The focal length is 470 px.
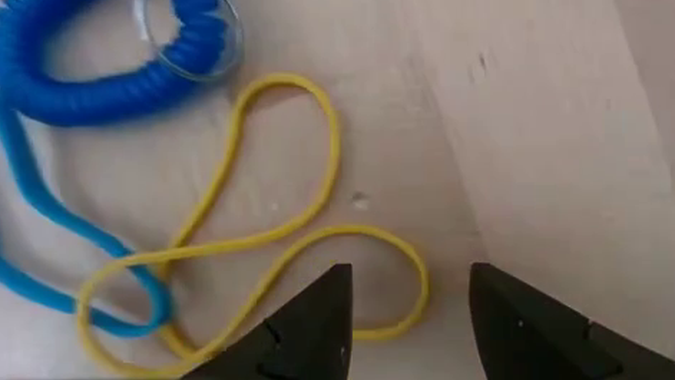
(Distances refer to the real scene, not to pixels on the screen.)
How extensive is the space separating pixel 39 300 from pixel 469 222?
0.109 meters

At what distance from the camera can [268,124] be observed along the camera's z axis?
0.115 metres

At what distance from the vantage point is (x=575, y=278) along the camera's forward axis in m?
0.107

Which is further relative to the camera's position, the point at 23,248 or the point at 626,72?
the point at 23,248

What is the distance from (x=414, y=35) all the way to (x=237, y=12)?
43 millimetres

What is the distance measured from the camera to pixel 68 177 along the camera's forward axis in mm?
122

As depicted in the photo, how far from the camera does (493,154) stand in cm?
10.9

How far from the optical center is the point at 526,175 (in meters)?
0.108

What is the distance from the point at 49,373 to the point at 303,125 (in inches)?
3.64

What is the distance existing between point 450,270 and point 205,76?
0.073m

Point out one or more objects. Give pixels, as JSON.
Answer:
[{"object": "metal ring", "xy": [238, 45]}, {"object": "flat blue band", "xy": [3, 222]}, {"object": "yellow rubber band", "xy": [247, 243]}]

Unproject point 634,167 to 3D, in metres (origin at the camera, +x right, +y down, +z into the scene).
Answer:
(0.070, -0.005, 0.104)

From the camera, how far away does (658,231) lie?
4.10 inches

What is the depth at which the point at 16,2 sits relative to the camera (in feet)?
0.374

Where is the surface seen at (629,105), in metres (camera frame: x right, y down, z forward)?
(0.069, -0.020, 0.104)

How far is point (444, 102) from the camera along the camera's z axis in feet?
0.360
